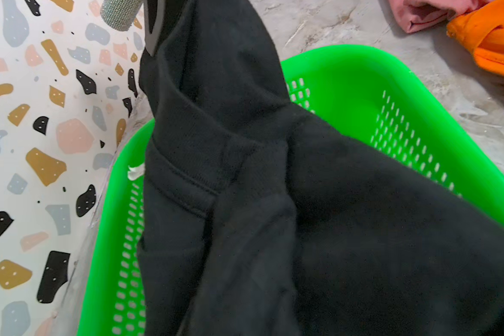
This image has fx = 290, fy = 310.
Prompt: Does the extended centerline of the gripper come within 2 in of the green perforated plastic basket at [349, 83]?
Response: No.

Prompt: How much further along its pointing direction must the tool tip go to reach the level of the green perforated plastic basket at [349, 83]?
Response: 19.3 cm.

